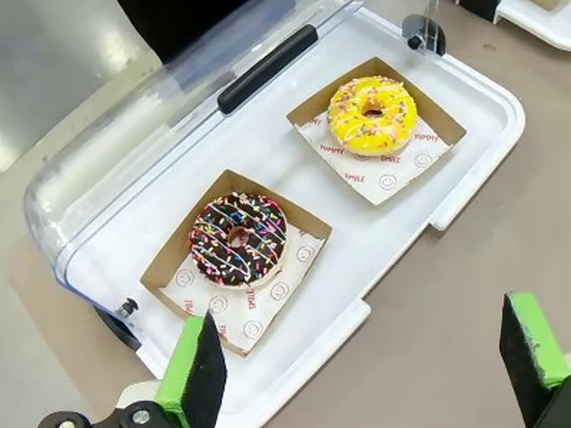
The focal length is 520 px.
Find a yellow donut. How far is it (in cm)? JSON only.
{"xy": [372, 110], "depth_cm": 54.6}
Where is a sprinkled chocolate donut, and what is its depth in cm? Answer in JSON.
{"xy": [238, 229], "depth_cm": 46.8}
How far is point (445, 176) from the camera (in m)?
0.524
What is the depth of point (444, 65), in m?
0.577
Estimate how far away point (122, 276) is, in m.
0.482
